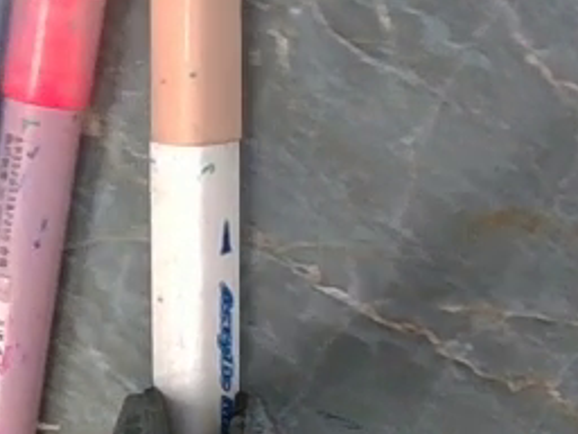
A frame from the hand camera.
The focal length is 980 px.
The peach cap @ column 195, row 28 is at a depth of 13.3 centimetres.
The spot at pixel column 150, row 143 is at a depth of 14.4 centimetres.
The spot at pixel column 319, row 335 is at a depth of 14.8 centimetres.
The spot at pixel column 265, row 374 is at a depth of 14.9 centimetres.
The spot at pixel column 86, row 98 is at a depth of 13.8 centimetres.
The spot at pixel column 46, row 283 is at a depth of 14.2 centimetres.
